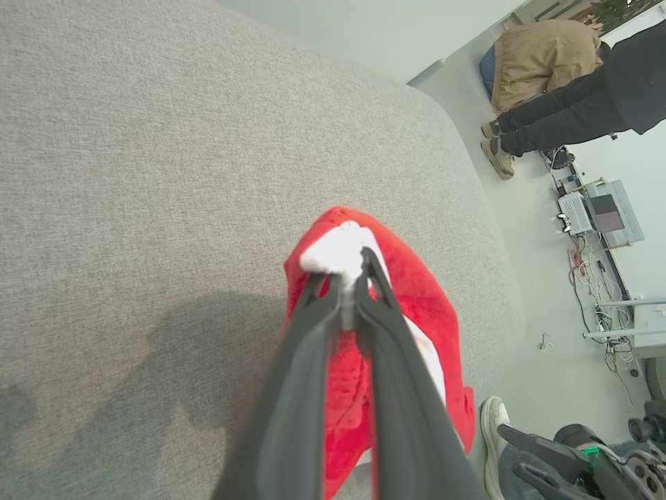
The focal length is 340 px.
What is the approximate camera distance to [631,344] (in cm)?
257.3

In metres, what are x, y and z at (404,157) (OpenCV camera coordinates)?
(0.090, -0.115, 0.421)

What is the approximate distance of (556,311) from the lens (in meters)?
1.890

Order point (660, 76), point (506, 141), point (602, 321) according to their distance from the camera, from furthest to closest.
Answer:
1. point (602, 321)
2. point (506, 141)
3. point (660, 76)

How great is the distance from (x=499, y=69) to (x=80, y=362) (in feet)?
8.669

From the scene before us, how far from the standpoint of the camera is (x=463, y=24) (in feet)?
2.888

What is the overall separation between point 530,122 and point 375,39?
1.383 metres

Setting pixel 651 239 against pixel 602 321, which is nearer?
pixel 602 321

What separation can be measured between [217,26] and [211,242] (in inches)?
7.87

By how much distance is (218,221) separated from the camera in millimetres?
219

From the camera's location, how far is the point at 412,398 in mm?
61

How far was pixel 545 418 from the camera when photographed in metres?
1.386

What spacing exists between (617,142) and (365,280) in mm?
3926

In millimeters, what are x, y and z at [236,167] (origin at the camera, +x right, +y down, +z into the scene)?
(-69, -59, 240)

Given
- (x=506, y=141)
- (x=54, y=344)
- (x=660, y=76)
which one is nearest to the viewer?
(x=54, y=344)

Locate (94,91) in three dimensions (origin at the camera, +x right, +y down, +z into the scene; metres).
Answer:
(-0.139, -0.092, 0.188)

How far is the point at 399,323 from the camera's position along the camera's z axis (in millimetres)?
74

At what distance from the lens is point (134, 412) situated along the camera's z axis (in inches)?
6.40

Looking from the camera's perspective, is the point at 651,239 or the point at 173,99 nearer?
the point at 173,99

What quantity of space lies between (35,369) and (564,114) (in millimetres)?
2061

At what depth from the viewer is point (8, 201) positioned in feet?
0.486

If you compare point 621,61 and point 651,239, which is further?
point 651,239

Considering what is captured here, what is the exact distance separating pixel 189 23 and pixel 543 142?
6.331ft
